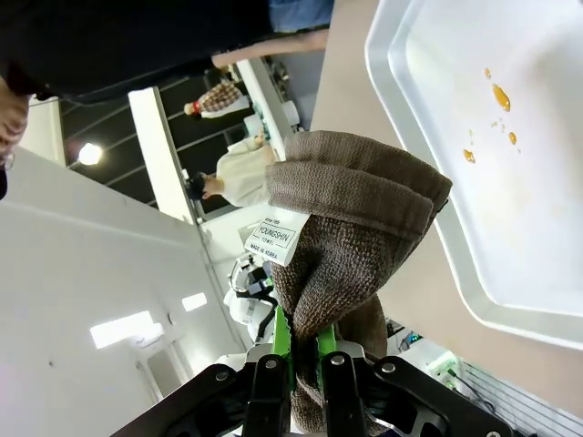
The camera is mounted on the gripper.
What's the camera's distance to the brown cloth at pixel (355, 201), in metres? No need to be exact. 0.1
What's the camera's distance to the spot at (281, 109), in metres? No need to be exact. 2.0
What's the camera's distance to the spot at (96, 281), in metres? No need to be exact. 2.5
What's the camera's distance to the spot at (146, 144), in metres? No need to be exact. 5.7
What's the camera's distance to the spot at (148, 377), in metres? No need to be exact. 2.6
